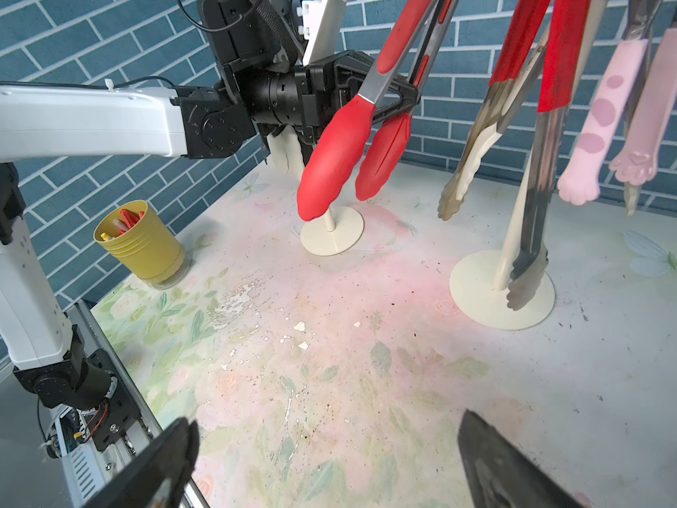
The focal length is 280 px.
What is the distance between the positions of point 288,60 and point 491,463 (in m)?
0.36

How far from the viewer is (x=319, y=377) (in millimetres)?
432

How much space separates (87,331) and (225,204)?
0.42 meters

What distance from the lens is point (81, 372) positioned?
1.359 feet

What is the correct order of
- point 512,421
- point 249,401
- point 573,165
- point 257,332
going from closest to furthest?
1. point 573,165
2. point 512,421
3. point 249,401
4. point 257,332

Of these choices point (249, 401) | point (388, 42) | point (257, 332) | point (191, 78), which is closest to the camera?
point (388, 42)

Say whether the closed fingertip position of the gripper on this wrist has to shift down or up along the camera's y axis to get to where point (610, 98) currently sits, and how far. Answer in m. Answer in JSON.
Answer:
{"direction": "up", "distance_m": 0.148}

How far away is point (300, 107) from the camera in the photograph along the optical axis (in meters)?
0.29

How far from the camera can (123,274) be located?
0.73m

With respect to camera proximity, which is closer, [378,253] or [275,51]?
[275,51]

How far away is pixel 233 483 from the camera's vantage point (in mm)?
364

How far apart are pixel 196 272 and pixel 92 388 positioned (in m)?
0.27

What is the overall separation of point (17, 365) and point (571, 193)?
65.5 cm

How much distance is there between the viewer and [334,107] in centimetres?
29.6

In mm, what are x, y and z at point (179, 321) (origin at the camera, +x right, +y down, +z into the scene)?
(-327, 130, 557)

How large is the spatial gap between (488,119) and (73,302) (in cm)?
90.9

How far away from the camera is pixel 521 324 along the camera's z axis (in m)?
0.42

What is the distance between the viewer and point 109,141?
279 millimetres

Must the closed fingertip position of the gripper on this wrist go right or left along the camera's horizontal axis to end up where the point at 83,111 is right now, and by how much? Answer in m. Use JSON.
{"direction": "left", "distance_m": 0.237}

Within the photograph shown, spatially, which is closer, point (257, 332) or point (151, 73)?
point (257, 332)

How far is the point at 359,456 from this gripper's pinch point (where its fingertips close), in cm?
32.6

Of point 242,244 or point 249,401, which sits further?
point 242,244

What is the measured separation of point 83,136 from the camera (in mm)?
267

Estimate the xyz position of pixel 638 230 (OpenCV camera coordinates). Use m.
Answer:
(0.471, -0.035, 0.489)

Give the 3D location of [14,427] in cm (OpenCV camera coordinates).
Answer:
(-60.6, 30.2, 47.7)

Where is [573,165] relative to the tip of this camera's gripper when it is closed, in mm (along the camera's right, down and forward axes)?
(183, -116, 139)

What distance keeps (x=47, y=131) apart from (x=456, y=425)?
53.3 centimetres
